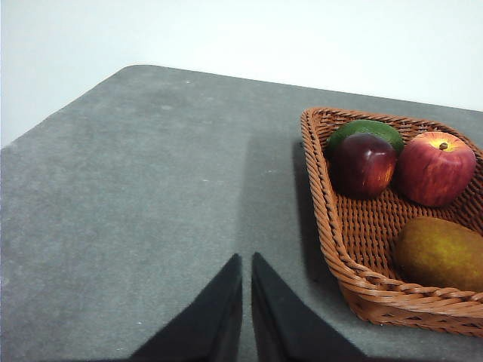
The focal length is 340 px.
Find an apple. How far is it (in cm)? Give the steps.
Position in the image: (436, 164)
Endpoints: (413, 200), (455, 136)
Span in the image = √((455 - 413)² + (200 - 136)²) = 77 px
Physical span ≈ 7.8 cm
Distance from the camera = focal length · physical span / span in the image = 340 · 7.8 / 77 = 34.4 cm
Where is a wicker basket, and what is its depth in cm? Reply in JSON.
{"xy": [358, 230], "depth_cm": 31.9}
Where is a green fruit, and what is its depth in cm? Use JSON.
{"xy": [438, 253], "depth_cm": 24.7}
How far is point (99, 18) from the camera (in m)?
0.645
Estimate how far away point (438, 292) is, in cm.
19.8
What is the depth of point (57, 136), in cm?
41.0
